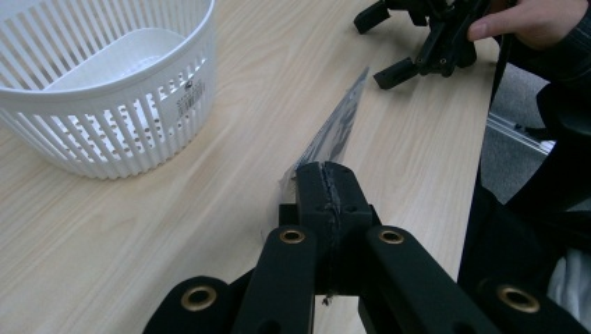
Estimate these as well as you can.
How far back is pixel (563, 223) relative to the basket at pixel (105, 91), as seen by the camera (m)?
0.208 meters
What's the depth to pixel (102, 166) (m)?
0.207 meters
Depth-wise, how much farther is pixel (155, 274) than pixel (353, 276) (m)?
0.117 meters
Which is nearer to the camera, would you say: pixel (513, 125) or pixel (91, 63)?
pixel (91, 63)
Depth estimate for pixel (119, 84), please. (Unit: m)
0.154 meters
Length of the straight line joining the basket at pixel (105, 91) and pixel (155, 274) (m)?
0.121 meters
